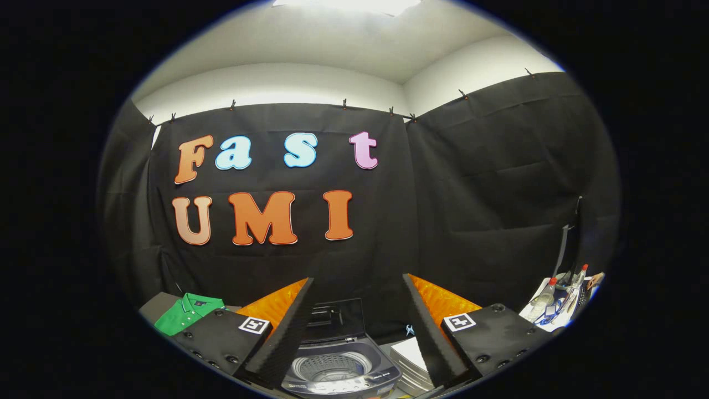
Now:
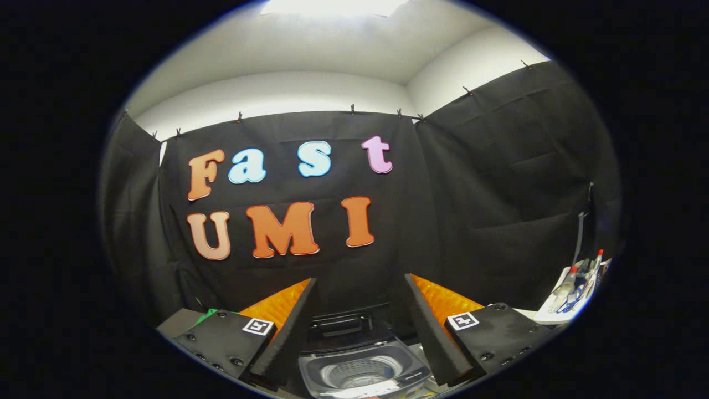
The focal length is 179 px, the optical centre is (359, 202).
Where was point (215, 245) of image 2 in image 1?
[196, 230]
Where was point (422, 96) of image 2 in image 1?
[417, 96]
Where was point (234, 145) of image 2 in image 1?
[224, 132]
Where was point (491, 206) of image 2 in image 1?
[474, 210]
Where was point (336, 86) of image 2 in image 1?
[332, 80]
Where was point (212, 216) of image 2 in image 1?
[196, 200]
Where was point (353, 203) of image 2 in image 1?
[334, 196]
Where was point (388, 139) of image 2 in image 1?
[376, 136]
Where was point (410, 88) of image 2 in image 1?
[406, 88]
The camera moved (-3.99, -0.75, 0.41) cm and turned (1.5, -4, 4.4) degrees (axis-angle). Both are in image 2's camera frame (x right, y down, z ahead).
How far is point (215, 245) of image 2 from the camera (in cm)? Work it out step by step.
Match in image 1: (196, 230)
Lens distortion: too large to triangulate
Estimated depth ≈ 72.9 cm
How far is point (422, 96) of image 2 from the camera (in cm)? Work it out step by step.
Match in image 1: (417, 96)
Lens distortion: too large to triangulate
Estimated depth ≈ 142.2 cm
